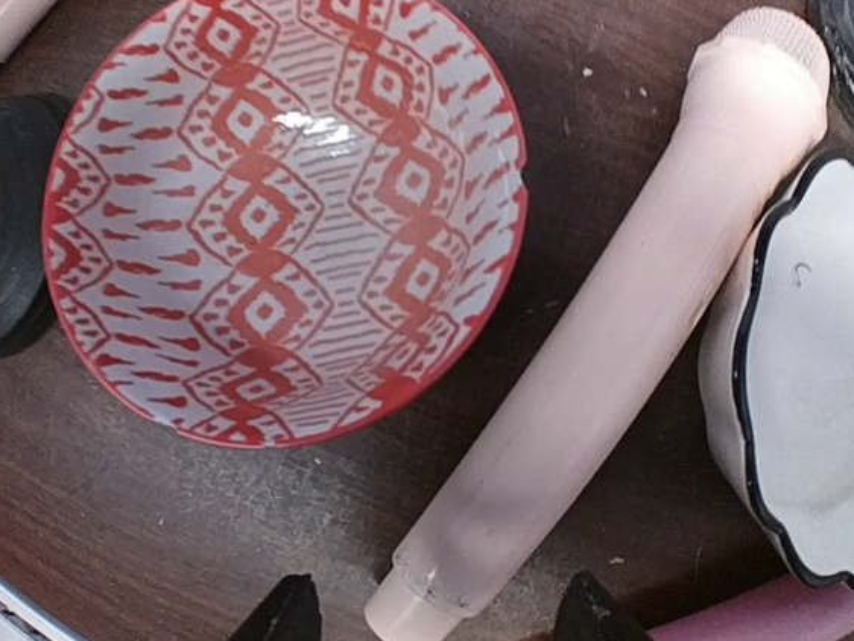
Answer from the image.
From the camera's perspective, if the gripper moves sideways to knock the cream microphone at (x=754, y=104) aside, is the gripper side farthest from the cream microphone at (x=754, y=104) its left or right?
Left.
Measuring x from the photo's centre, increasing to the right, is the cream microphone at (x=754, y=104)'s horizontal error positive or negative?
Positive.
